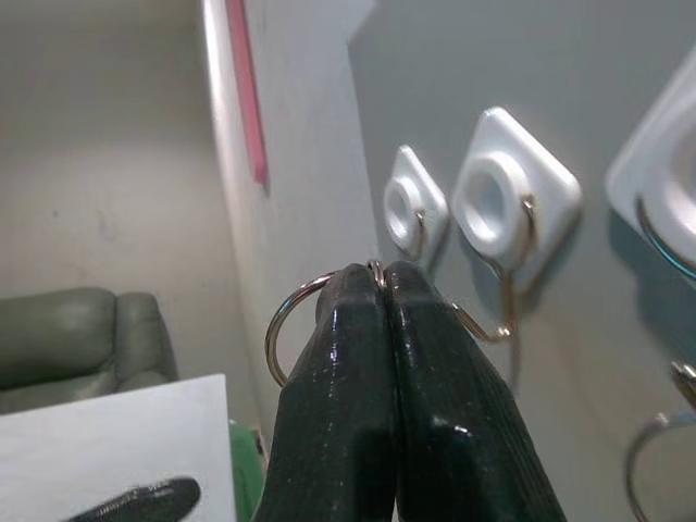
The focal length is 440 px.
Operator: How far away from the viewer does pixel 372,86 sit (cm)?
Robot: approx. 21.3 cm
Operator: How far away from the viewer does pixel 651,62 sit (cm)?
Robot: approx. 8.6 cm
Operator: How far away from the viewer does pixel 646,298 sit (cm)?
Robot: approx. 9.5 cm
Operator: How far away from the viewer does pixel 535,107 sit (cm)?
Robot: approx. 11.6 cm
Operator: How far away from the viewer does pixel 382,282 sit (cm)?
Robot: approx. 9.2 cm
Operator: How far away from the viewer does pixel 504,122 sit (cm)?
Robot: approx. 12.3 cm
